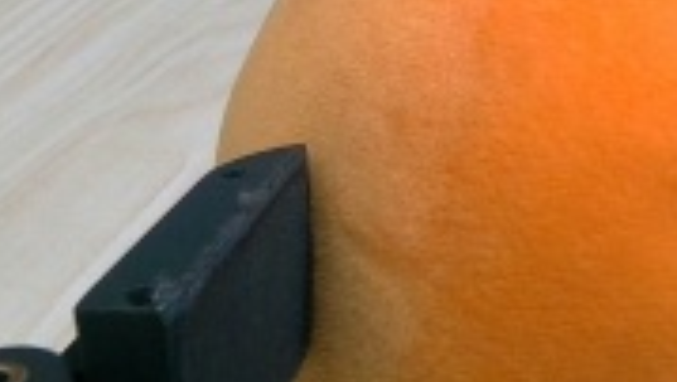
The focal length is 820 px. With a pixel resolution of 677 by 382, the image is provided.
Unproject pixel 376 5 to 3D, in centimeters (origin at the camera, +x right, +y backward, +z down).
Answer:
(0.4, -9.3, -2.1)

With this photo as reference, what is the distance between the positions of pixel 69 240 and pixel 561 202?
14.2 centimetres

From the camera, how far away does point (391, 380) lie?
86mm

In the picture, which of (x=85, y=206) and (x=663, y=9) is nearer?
(x=663, y=9)

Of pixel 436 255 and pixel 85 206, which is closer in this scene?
pixel 436 255

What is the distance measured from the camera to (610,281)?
78 mm

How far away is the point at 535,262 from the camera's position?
0.08 m

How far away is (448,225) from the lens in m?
0.08

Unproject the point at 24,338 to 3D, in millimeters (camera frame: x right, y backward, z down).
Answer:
(-60, -182, 29)

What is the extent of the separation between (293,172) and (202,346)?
0.084 ft

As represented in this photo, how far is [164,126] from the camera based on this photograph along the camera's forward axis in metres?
0.22

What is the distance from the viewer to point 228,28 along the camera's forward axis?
0.806 feet

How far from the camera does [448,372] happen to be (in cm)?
8.3

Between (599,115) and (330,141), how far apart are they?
0.100 feet

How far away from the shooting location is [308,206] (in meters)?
0.09

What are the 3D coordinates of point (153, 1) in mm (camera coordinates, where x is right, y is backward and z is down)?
(-53, -257, -56)

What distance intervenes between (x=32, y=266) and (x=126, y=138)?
0.04 m

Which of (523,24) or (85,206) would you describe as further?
(85,206)

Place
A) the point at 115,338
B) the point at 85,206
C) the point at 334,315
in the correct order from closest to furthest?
the point at 115,338 < the point at 334,315 < the point at 85,206

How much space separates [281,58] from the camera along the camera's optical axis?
0.335 feet

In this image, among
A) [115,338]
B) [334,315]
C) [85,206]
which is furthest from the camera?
[85,206]

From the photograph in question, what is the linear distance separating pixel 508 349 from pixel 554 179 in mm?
17

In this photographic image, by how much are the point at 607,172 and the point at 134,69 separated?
0.18m
